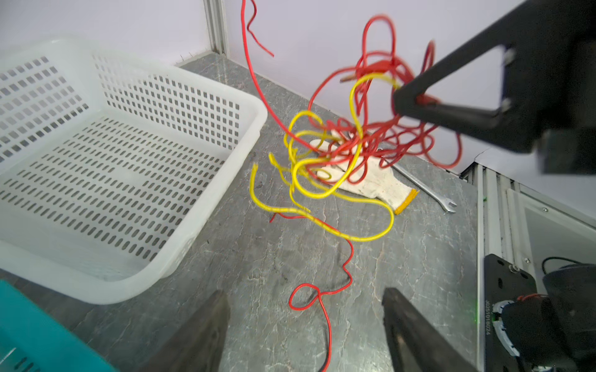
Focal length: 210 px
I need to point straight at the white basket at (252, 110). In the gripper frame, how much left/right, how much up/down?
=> 6.7cm left; 4.1cm up
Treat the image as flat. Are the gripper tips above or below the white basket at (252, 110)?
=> Below
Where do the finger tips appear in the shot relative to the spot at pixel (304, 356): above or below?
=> Above
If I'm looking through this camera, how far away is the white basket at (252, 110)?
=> About 29.8cm
